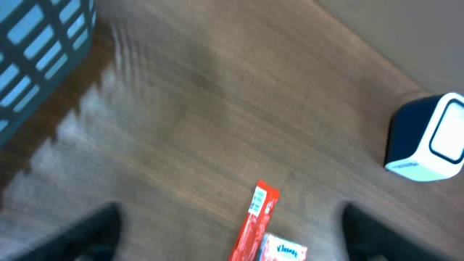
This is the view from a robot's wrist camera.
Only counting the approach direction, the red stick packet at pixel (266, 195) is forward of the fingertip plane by 0.167 meters.
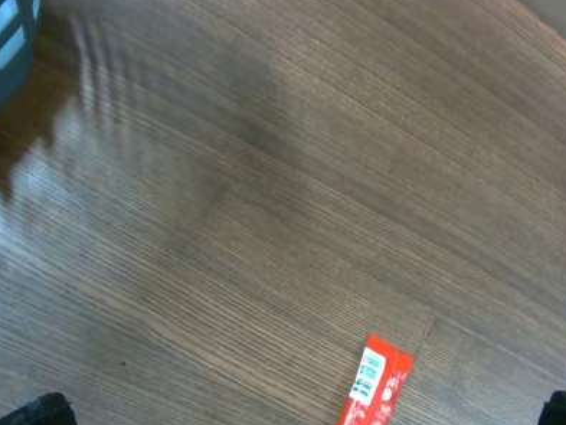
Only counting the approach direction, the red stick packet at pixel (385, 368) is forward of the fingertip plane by 0.168 meters.
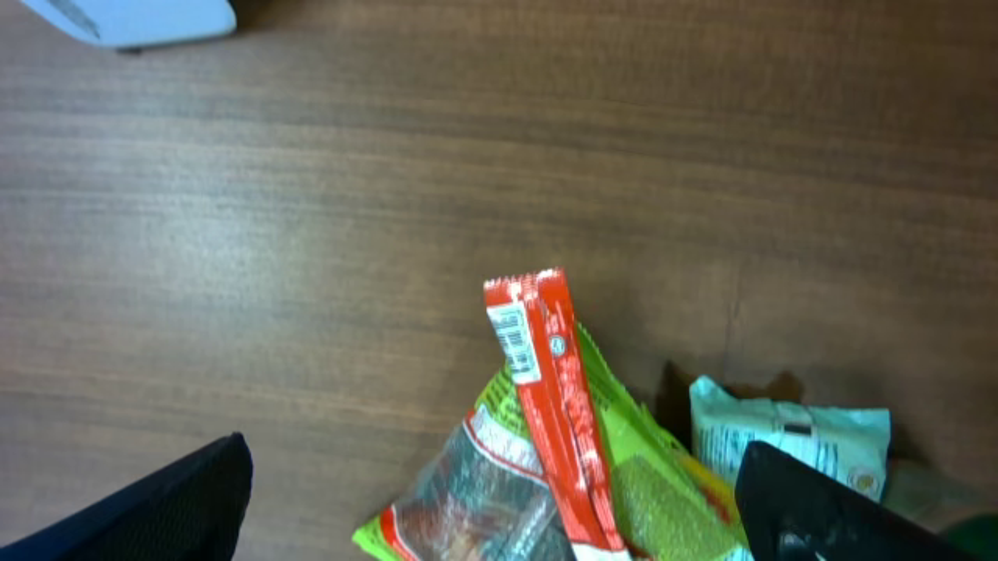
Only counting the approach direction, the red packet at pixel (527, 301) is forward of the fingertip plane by 0.109 meters.
